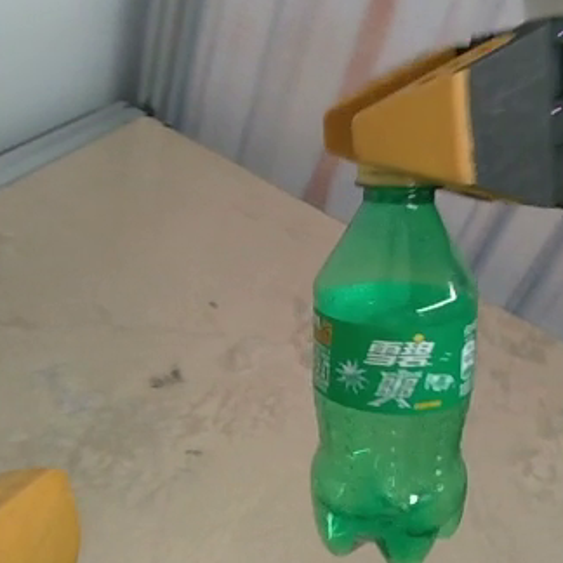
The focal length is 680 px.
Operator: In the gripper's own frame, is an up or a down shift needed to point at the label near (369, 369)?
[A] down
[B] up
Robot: A
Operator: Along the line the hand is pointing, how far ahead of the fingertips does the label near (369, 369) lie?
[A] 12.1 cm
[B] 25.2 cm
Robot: A
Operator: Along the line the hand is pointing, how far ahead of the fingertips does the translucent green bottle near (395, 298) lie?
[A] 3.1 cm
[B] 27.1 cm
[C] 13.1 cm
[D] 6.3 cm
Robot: C
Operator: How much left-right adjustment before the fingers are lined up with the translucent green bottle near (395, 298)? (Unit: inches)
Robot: 0.4 in right
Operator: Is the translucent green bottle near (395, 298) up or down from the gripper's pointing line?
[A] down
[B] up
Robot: A
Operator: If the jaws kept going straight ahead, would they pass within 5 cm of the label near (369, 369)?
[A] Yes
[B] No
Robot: B
